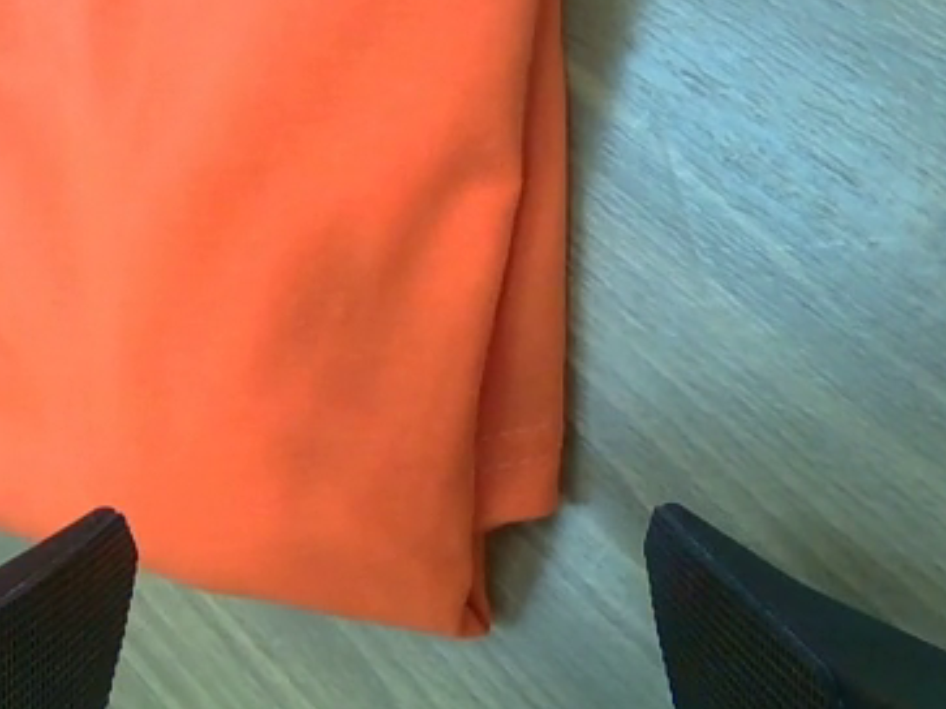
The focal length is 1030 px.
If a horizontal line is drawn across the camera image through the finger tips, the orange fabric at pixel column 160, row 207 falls above it.
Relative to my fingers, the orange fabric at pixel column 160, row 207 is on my left.
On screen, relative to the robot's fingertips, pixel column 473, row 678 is lower.
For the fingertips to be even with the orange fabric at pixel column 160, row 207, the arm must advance 3.1 inches.
